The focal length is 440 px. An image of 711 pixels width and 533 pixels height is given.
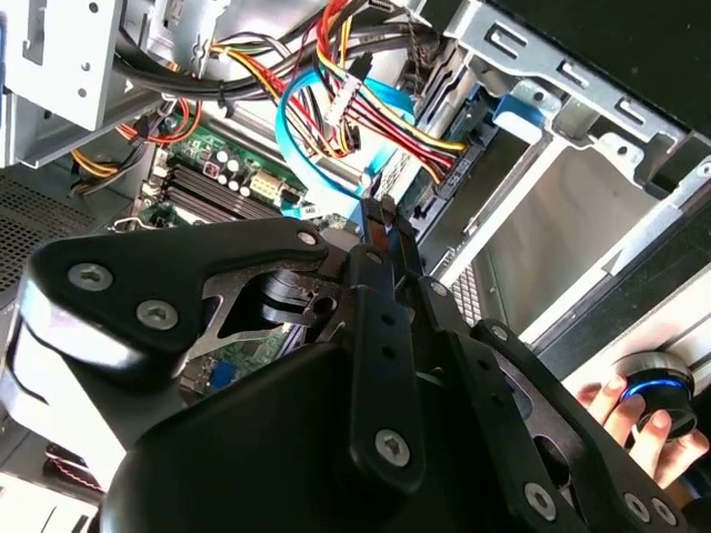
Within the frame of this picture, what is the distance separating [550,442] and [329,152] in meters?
0.201

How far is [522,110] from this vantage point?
0.147 metres

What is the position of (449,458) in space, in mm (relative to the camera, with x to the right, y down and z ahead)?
(17, 34, 76)

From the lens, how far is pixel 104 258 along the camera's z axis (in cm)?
7.6

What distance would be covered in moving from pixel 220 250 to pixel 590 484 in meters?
0.090

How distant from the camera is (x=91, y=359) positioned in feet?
0.219

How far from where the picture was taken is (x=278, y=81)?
0.764ft

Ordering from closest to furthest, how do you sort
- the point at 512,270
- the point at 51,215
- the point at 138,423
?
the point at 138,423
the point at 512,270
the point at 51,215

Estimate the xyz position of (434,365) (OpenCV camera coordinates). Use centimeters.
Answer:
(1.9, 2.4, 10.2)

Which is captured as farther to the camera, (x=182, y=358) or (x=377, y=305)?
(x=377, y=305)

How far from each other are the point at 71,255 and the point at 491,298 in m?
0.249

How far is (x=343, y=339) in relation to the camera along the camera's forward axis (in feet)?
0.294

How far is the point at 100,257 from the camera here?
76 millimetres

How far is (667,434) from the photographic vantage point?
0.382 m

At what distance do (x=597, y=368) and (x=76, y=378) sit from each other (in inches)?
17.76

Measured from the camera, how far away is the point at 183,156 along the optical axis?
0.330m

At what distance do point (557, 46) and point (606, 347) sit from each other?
120 millimetres

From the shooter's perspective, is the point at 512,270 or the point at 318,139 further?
the point at 512,270

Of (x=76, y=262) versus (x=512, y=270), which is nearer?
(x=76, y=262)

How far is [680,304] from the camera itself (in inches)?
14.49

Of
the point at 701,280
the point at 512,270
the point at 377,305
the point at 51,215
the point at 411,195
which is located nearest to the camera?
the point at 377,305

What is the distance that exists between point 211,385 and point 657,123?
0.421 metres

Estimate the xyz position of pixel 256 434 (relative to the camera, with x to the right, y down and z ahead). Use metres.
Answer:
(-0.014, 0.025, 0.064)
